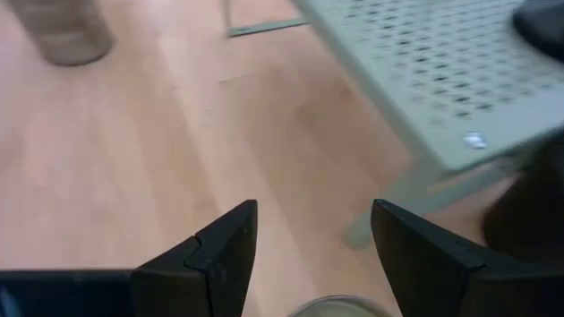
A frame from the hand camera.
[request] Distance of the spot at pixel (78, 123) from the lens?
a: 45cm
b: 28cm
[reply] b
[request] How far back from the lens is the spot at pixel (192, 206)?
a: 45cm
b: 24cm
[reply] b
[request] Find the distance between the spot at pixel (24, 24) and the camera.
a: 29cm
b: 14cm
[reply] a
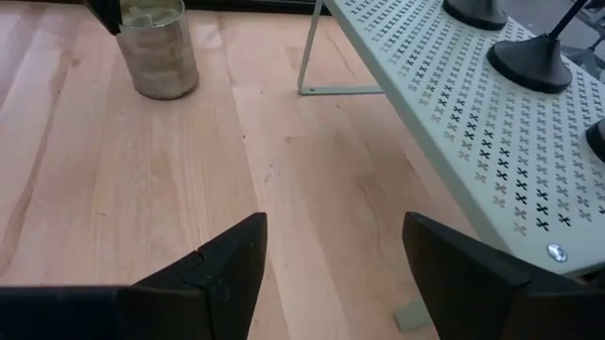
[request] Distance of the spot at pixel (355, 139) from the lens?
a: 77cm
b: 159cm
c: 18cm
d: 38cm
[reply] d
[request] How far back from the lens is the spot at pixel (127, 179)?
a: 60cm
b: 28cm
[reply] b
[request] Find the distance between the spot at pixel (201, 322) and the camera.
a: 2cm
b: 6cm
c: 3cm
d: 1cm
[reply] b
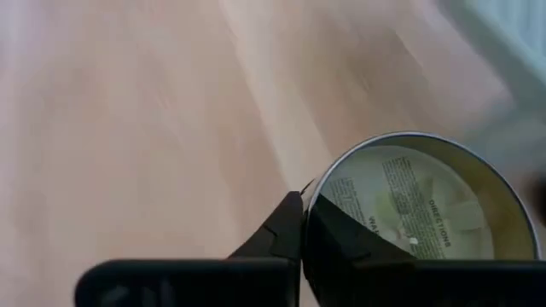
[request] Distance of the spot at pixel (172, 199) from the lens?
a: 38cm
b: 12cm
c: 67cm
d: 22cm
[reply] d
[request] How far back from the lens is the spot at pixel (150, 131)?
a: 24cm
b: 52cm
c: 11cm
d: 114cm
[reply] a
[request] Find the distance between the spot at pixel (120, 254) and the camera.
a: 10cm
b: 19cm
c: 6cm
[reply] b
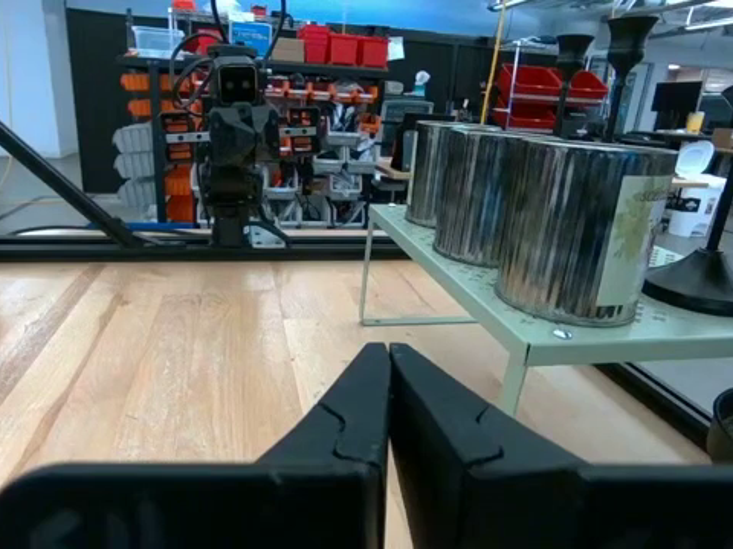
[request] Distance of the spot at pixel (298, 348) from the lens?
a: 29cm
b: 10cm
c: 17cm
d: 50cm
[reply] d
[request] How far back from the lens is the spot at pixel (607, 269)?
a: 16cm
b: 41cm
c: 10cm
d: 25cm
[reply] d
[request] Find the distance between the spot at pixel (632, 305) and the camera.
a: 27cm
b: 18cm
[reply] a
